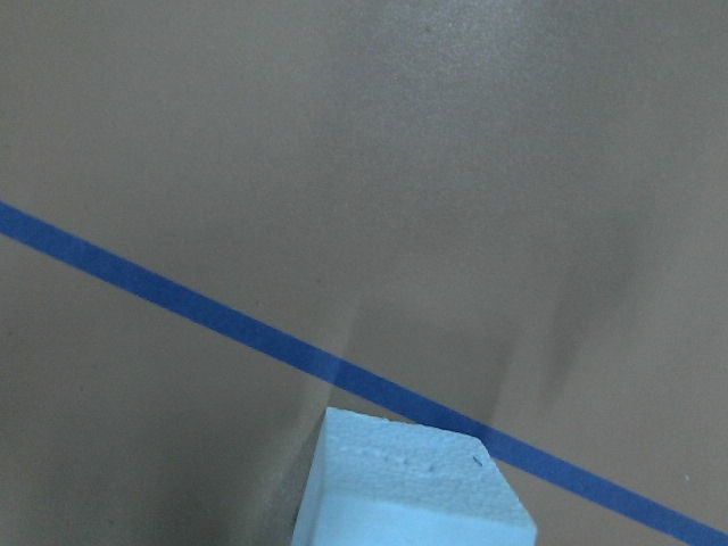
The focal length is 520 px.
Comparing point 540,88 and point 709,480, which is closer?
point 540,88

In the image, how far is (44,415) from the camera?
0.183 m

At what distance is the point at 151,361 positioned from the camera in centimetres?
18.3

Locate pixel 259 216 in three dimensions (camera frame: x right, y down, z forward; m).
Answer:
(-0.036, -0.019, 0.180)

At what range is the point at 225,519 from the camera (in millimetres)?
191

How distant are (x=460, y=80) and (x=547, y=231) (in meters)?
0.061

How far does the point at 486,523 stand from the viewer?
0.454 ft

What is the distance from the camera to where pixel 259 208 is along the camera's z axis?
0.590 ft

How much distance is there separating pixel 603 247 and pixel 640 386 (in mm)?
55

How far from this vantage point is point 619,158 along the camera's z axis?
18.6 cm

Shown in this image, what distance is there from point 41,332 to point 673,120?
9.16 inches

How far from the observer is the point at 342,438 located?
0.165 metres

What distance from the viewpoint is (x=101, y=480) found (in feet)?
0.612

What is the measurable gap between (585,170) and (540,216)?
0.89 inches

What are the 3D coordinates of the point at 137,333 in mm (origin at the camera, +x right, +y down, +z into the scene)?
(-79, 22, 182)

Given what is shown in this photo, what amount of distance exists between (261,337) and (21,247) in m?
0.086

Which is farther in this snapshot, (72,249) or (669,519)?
(669,519)

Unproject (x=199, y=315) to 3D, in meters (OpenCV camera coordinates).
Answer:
(-0.057, 0.015, 0.182)

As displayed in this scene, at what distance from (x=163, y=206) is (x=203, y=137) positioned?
0.027 meters

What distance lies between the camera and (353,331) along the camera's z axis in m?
0.186
